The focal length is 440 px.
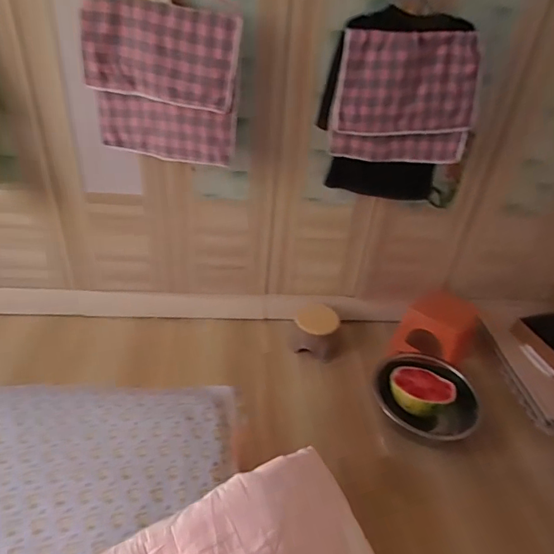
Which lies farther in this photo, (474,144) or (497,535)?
(474,144)

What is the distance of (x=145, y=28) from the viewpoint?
1.31 metres

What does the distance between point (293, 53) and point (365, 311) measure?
1152mm

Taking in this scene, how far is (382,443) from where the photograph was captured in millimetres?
1790

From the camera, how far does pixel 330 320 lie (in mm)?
2099

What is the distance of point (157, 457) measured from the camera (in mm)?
867

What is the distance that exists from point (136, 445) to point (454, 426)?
1.34 metres

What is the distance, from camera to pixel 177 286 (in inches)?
78.09

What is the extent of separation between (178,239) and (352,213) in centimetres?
76.5

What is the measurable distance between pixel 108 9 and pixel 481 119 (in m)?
1.37

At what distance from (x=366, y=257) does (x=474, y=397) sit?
2.411 feet

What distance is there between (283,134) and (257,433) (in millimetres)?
1076

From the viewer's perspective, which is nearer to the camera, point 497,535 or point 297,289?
point 497,535

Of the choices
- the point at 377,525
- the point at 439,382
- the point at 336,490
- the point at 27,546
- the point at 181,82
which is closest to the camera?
the point at 336,490

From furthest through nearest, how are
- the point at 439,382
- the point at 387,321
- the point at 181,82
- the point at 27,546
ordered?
the point at 387,321, the point at 439,382, the point at 181,82, the point at 27,546

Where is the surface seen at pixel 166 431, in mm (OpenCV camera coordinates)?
(-231, 323, 912)

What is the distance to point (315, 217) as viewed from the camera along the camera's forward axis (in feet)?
6.30

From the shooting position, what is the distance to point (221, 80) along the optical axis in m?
1.37

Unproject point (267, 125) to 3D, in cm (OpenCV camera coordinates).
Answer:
(-3.5, -54.7, 158.4)

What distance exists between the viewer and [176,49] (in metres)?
1.34

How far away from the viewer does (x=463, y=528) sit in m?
1.55

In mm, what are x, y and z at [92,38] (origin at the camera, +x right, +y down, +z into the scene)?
(-559, -722, 1326)

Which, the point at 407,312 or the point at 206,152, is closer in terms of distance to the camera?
the point at 206,152
